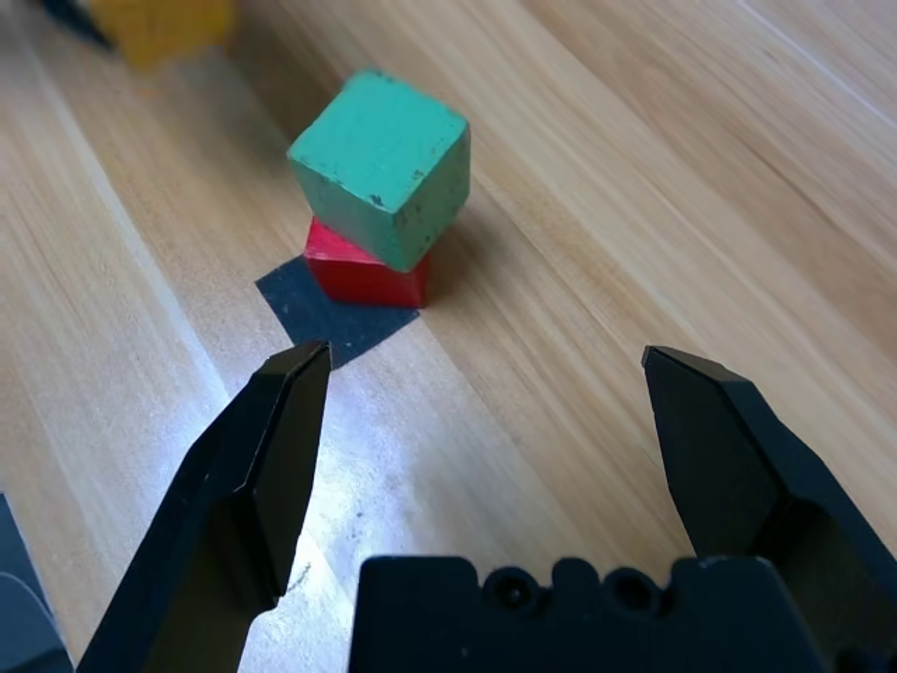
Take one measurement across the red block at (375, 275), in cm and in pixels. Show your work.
Actual span ≈ 4.6 cm
Edge pixels: (304, 252), (424, 291)
Apparent span = √((424 − 304)² + (291 − 252)²) = 126 px
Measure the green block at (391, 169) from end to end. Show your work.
Actual span ≈ 5.2 cm
Edge pixels: (317, 120), (456, 212)
Apparent span = √((456 − 317)² + (212 − 120)²) = 167 px
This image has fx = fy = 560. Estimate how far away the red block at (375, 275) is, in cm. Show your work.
Depth = focal length × actual span ÷ apparent span = 560 × 4.6 ÷ 126 = 20.4 cm
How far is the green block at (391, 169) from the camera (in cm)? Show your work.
Depth = focal length × actual span ÷ apparent span = 560 × 5.2 ÷ 167 = 17.4 cm
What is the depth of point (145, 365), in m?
0.223
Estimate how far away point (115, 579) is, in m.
0.196
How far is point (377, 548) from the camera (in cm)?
19.5
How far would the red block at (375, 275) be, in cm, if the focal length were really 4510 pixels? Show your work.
Depth = focal length × actual span ÷ apparent span = 4510 × 4.6 ÷ 126 = 164.7 cm
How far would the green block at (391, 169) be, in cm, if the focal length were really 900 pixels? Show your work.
Depth = focal length × actual span ÷ apparent span = 900 × 5.2 ÷ 167 = 28.0 cm
